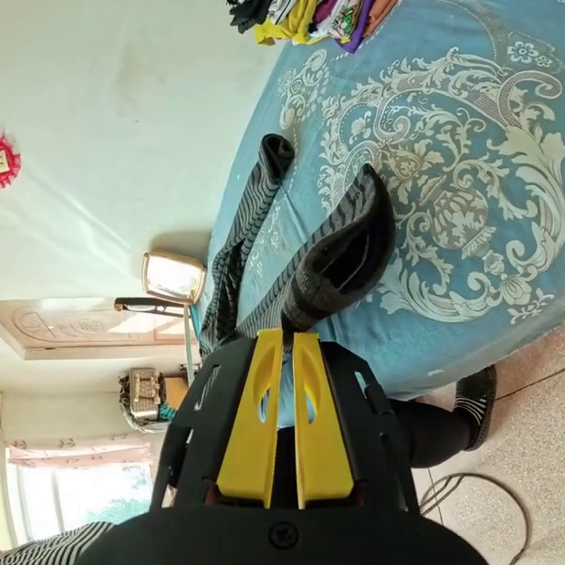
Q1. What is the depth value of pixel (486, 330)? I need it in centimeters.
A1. 24.1 cm.

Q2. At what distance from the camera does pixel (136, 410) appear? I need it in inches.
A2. Looks like 92.7 in.

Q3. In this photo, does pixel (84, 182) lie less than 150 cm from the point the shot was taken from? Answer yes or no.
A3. yes

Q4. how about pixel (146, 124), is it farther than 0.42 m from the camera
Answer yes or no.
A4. yes

